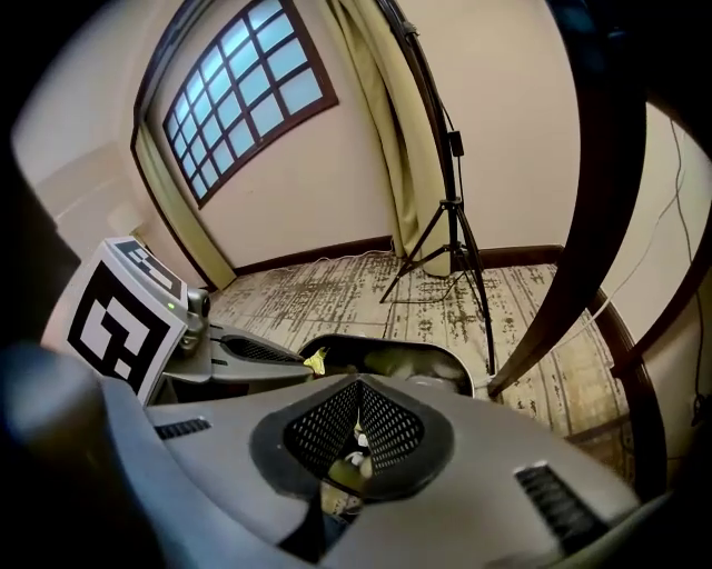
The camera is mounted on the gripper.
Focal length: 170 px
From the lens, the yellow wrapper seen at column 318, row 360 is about 6.5 inches away.
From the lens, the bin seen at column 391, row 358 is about 10.1 inches away.
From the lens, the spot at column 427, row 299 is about 26.5 inches away.
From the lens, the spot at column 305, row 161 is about 33.3 inches away.
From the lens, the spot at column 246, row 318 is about 40.9 inches away.
